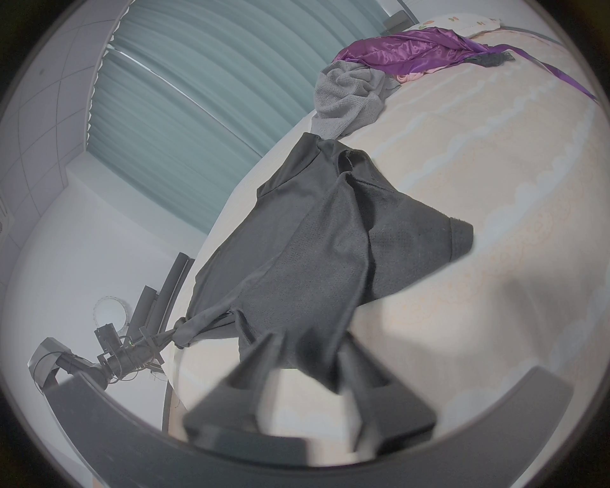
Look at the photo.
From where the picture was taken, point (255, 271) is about 219 millimeters away.
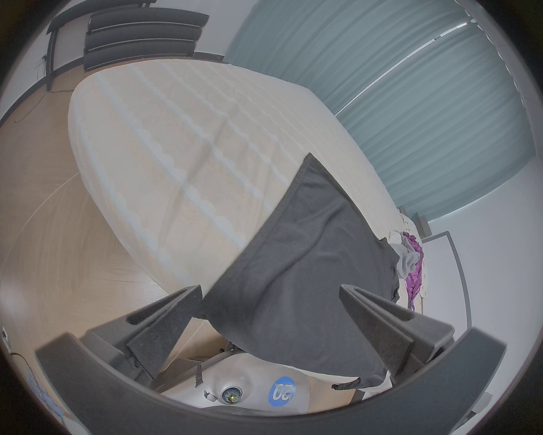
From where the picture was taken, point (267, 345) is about 149 millimeters away.
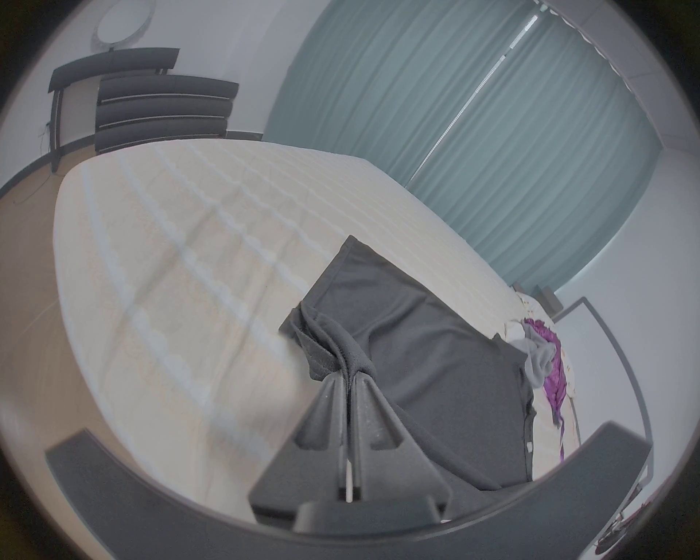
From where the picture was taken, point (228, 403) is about 113 millimeters away.
